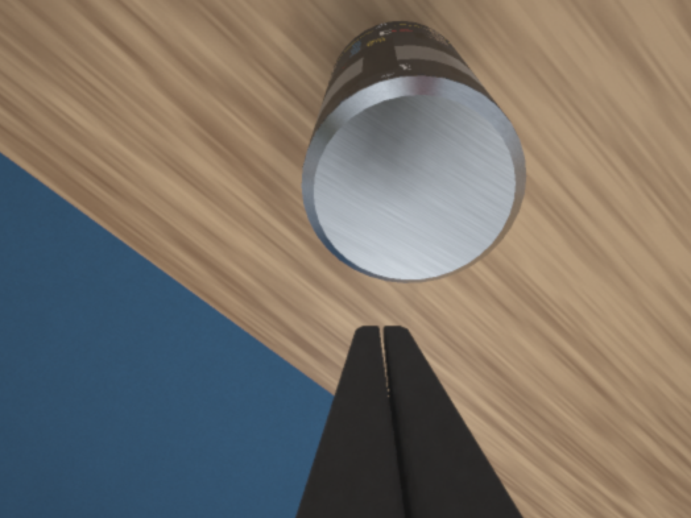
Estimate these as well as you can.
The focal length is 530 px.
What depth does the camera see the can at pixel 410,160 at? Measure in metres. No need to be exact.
0.15 m
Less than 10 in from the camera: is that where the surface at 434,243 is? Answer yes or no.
yes
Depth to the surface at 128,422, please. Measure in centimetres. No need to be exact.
148 cm
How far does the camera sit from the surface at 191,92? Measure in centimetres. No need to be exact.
26 cm
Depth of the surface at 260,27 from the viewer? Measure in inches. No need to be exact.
10 in
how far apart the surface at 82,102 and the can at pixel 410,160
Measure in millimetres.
200 mm
